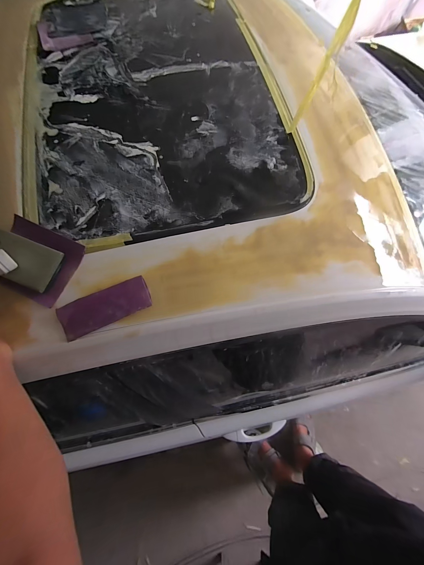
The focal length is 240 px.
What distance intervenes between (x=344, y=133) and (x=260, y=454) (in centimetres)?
123.4

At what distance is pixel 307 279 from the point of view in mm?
402

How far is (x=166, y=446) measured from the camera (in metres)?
0.846

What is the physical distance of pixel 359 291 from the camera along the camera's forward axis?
0.411m

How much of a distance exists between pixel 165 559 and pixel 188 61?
235.4 centimetres

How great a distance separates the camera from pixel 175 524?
148.5 cm

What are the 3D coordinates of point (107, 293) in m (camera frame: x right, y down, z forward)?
(-0.161, 0.016, 0.365)

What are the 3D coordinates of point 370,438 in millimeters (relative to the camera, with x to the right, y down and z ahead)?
(1038, 1022, 1543)

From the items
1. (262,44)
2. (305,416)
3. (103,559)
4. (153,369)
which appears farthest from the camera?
(103,559)

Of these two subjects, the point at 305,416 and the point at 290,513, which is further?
the point at 305,416

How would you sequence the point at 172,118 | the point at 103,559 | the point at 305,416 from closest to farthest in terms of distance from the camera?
the point at 172,118, the point at 305,416, the point at 103,559

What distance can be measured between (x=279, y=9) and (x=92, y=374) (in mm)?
1070

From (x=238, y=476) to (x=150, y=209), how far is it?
5.837ft

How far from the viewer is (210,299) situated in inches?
14.65

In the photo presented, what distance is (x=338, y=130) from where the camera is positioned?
520mm

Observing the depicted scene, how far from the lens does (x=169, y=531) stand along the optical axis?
1.470m

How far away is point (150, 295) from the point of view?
1.192 feet

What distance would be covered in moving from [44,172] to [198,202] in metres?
0.297

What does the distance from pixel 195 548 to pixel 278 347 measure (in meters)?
1.783

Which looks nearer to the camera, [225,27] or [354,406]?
[225,27]

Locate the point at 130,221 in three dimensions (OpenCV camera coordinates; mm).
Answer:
(-141, -106, 409)

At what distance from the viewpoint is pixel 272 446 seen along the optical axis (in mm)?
1109

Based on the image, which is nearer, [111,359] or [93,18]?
[111,359]
